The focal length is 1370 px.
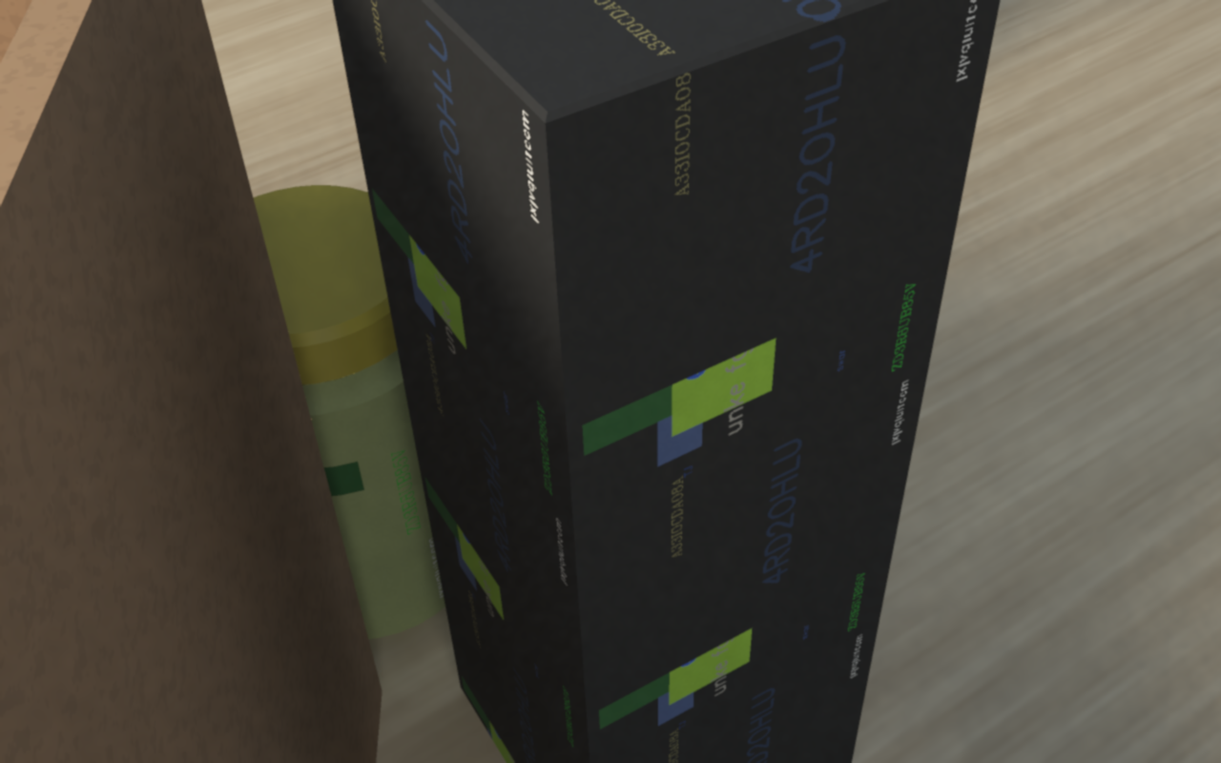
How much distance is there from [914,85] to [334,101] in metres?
0.392

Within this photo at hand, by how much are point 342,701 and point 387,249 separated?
0.110 metres

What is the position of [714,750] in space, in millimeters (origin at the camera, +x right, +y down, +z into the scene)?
(22, 76, 283)

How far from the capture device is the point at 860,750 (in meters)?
0.335

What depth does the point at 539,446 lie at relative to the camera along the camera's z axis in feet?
0.681

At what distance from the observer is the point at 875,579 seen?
0.899 feet

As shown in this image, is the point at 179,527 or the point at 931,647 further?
the point at 931,647

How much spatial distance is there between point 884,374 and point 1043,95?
346mm

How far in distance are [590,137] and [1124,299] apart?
0.333m

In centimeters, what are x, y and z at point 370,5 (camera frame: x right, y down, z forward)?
(-3.4, -5.4, 19.6)

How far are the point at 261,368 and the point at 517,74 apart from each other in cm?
9.7

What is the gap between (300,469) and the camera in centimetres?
26.6

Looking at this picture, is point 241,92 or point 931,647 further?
point 241,92

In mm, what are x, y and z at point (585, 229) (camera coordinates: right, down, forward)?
(-3, -19, 170)

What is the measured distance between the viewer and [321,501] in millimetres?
285

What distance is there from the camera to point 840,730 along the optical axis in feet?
1.025

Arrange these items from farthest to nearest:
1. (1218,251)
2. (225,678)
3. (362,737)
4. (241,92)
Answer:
(241,92) > (1218,251) > (362,737) > (225,678)

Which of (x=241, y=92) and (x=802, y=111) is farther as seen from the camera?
(x=241, y=92)

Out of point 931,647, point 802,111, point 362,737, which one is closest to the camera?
point 802,111

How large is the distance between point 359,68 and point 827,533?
11.7 centimetres

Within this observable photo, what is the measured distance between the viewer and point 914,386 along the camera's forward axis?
0.236 meters

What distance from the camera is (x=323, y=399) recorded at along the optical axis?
0.295 meters

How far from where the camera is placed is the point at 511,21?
0.561 ft
